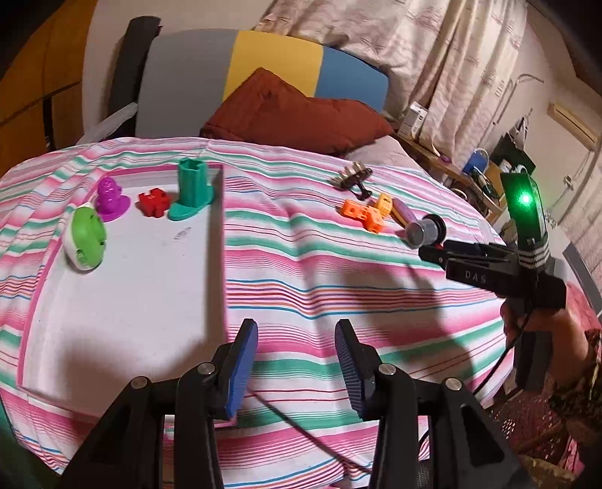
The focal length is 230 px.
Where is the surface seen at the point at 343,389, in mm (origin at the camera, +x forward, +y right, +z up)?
(168, 39, -105)

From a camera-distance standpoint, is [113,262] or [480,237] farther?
[480,237]

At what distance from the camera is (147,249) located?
0.200 m

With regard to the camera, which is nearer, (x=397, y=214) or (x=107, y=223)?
(x=107, y=223)

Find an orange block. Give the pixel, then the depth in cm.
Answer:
[363, 214], 33.2 cm

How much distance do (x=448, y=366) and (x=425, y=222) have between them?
22.9cm

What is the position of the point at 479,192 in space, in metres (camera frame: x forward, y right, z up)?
(1.375, 1.486, 0.567)

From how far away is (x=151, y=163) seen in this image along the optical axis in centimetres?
30.5

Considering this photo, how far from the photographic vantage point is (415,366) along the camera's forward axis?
19.0 centimetres

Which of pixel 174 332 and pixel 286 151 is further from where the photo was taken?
pixel 286 151

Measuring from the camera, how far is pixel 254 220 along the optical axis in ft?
0.881

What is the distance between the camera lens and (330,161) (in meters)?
0.476

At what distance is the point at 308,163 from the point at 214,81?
0.668 metres

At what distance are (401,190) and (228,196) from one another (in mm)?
409

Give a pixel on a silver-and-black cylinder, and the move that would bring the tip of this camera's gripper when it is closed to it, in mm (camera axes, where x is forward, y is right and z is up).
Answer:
(424, 231), offset (191, 203, 84)

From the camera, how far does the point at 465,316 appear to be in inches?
10.47

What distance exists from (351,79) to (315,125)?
58.5 centimetres

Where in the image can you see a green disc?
(87,239)

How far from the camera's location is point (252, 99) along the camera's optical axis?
47.8 cm

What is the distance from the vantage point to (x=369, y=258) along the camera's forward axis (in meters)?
0.283
